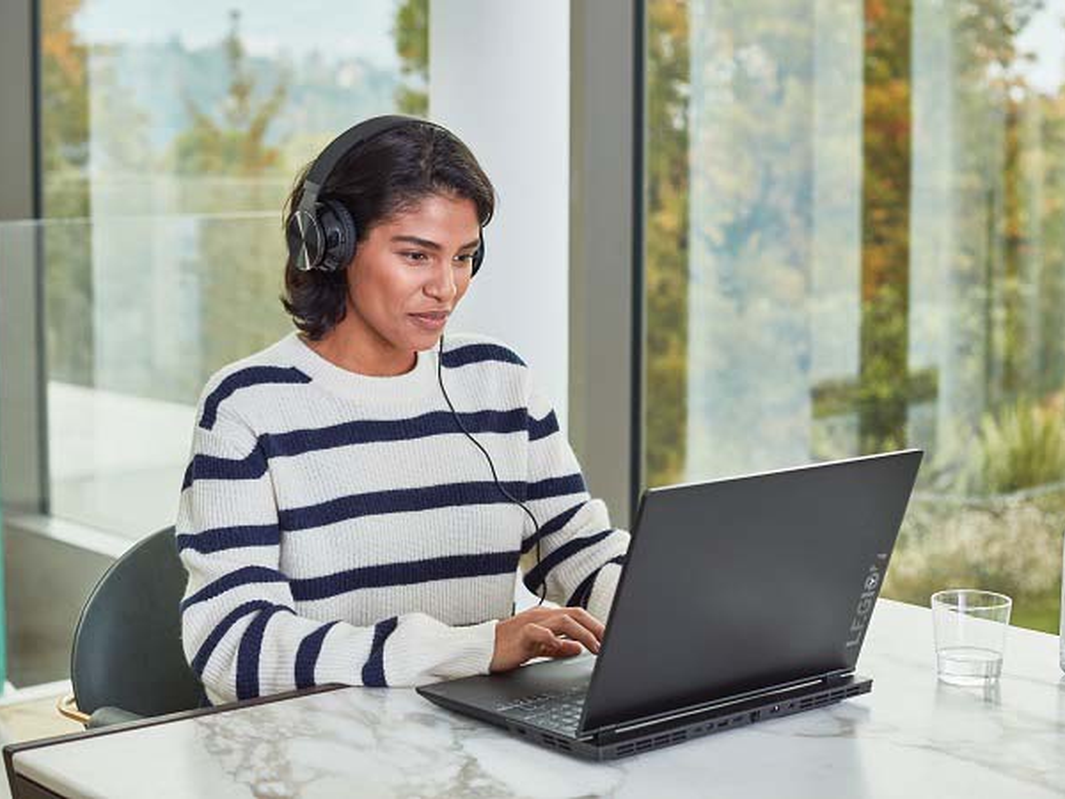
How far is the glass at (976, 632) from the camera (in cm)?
165.4
